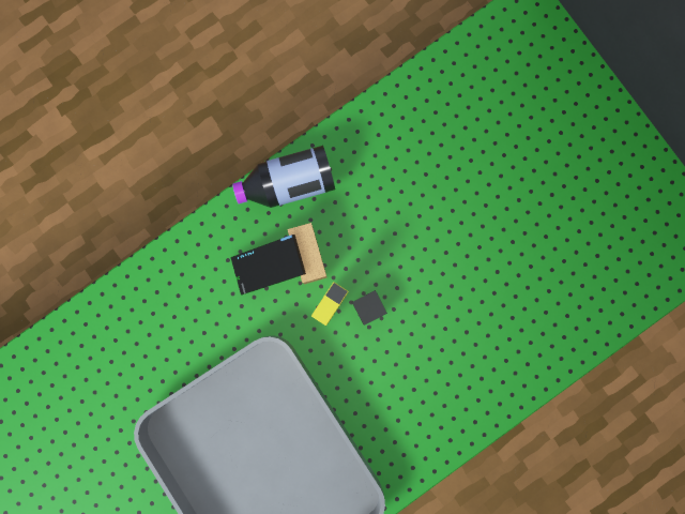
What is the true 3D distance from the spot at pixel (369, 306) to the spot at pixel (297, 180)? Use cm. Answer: 20.2
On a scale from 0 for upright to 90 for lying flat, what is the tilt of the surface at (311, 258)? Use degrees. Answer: 90
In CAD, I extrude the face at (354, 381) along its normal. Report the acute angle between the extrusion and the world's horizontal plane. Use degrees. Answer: 90
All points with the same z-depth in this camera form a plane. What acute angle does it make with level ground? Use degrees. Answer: 4
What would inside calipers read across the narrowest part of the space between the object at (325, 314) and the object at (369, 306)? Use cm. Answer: 1.2
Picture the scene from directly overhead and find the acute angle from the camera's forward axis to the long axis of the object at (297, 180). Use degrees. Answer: 74
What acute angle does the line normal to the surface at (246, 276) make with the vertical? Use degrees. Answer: 32
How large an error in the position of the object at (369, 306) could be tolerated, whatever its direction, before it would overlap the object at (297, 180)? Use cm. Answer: 15.3
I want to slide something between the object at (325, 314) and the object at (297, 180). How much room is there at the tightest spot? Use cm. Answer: 12.8
